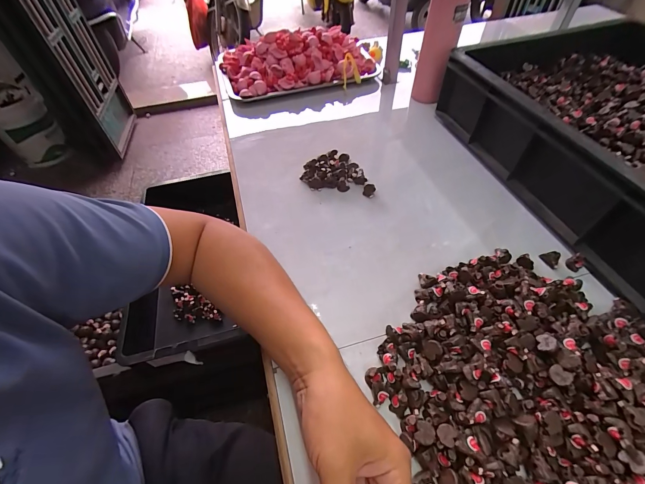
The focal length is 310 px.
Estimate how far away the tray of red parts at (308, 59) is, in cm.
70.7
